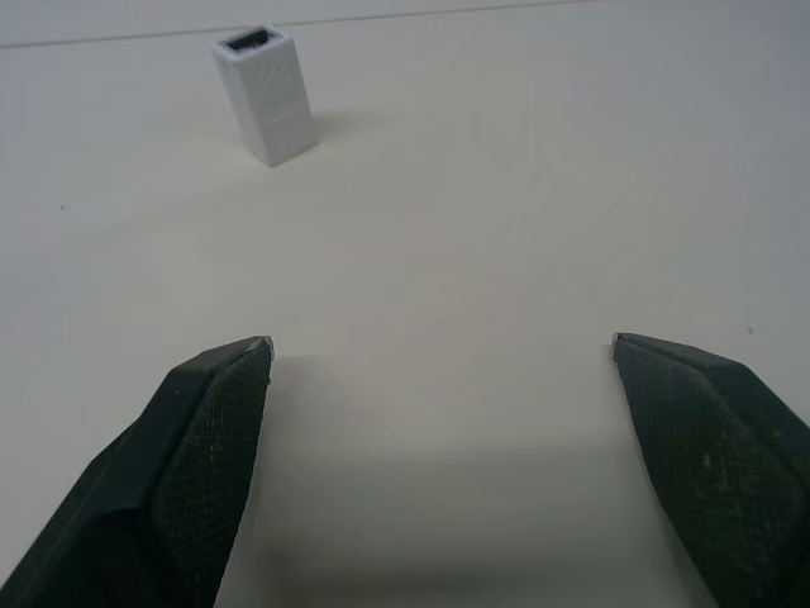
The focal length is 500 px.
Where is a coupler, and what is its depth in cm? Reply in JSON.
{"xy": [265, 98], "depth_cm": 14.1}
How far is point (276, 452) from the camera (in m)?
0.09
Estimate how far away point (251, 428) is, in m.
0.08
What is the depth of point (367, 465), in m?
0.09
